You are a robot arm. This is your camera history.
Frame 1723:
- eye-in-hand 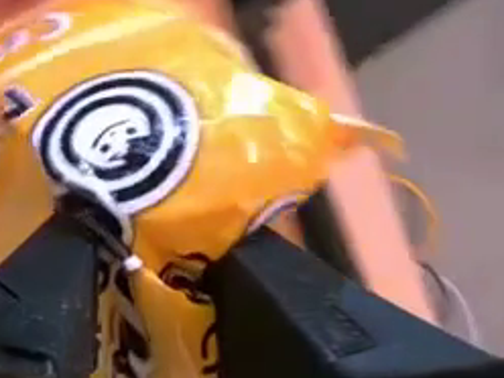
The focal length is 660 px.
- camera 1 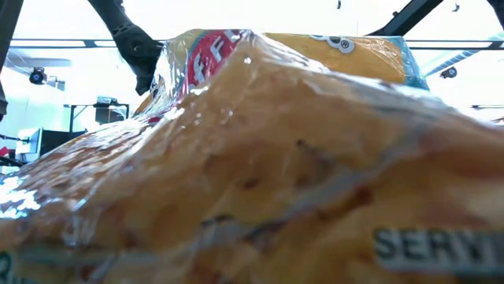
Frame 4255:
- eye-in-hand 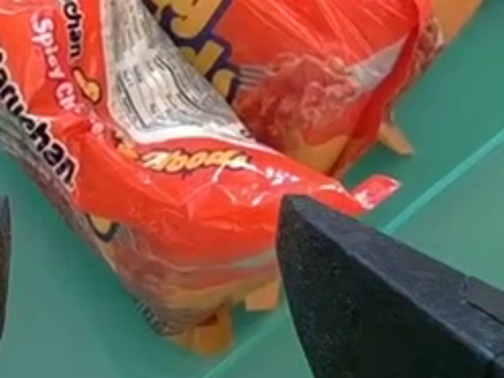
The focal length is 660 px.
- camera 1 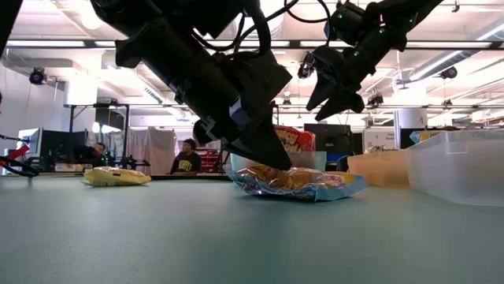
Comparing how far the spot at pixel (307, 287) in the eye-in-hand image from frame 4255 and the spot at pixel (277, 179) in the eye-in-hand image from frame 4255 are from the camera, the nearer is the spot at pixel (307, 287) in the eye-in-hand image from frame 4255.
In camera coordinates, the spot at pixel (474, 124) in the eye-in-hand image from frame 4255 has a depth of 26 centimeters.
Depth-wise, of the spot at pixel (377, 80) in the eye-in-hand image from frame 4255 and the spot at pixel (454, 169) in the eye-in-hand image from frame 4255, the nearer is the spot at pixel (377, 80) in the eye-in-hand image from frame 4255.
